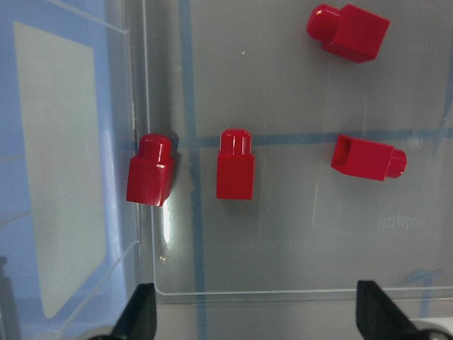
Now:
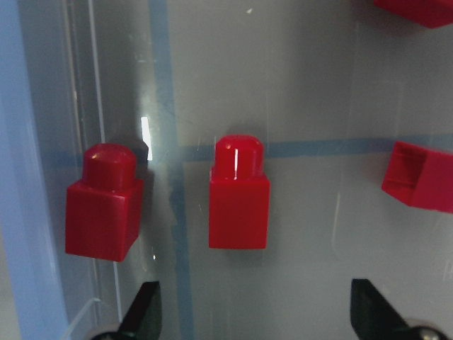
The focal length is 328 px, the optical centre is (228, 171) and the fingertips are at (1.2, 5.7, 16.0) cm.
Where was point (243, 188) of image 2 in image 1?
[237, 160]
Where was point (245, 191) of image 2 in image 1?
[239, 162]
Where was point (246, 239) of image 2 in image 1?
[239, 192]
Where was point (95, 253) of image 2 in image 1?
[144, 201]
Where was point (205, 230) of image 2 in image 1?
[213, 190]
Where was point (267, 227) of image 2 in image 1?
[252, 185]
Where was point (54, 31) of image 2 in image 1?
[123, 64]
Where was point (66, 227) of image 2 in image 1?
[127, 184]
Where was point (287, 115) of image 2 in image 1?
[268, 117]
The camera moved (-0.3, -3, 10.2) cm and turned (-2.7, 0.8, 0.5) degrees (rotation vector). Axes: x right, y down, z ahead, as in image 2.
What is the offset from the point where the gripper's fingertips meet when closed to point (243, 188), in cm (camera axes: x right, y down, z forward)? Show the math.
In image 1: (237, 160)
Lens distortion: small
Without the rotation = (237, 160) rotated by (2.7, -0.8, -0.5) degrees = (232, 144)
Shift in y = 144 - 188 = -44 px
Pixels from centre = 144 - 171 = -27 px
Depth = (focal length · move down - pixels from centre · move ahead) / shift = (328 · (-3) - (-27) · 10.2) / (-44) = (-984 - (-275.4)) / (-44) = -708.6 / (-44) = 16.1 cm
Right of the camera = (x - centre x) · depth / focal length = (243 - 228) · 16.1 / 328 = 0.7 cm
Down from the camera = (y - centre y) · depth / focal length = (188 - 171) · 16.1 / 328 = 0.8 cm
Offset = (right, down, depth) - fingertips = (0.7, 0.8, 16.1) - (1.2, 5.7, 16.0) = (-0.5, -4.9, 0.1) cm
Between the fingers? no
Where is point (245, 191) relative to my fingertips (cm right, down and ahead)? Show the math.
In image 1: (239, 162)
Lens distortion: small
Without the rotation = (239, 162) rotated by (2.7, -0.8, -0.5) degrees = (234, 146)
Shift in y = 146 - 191 = -45 px
Pixels from centre = 146 - 171 = -25 px
Depth = (focal length · move down - pixels from centre · move ahead) / shift = (328 · (-3) - (-25) · 10.2) / (-45) = (-984 - (-255)) / (-45) = -729 / (-45) = 16.2 cm
Right of the camera = (x - centre x) · depth / focal length = (245 - 228) · 16.2 / 328 = 0.8 cm
Down from the camera = (y - centre y) · depth / focal length = (191 - 171) · 16.2 / 328 = 1.0 cm
Offset = (right, down, depth) - fingertips = (0.8, 1.0, 16.2) - (1.2, 5.7, 16.0) = (-0.4, -4.7, 0.2) cm
Between the fingers? no
